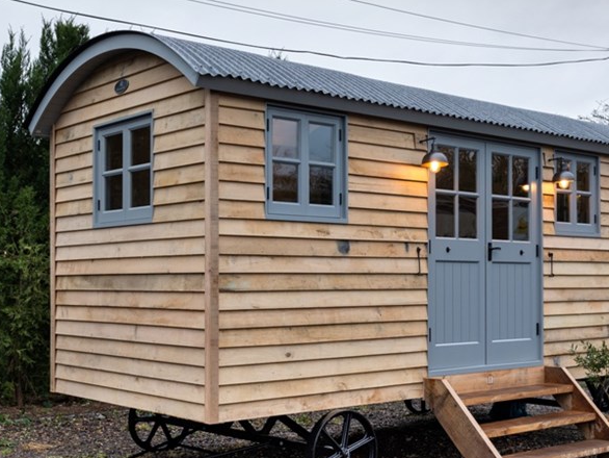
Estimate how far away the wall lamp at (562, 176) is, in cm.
691.0
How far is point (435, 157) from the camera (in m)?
5.89
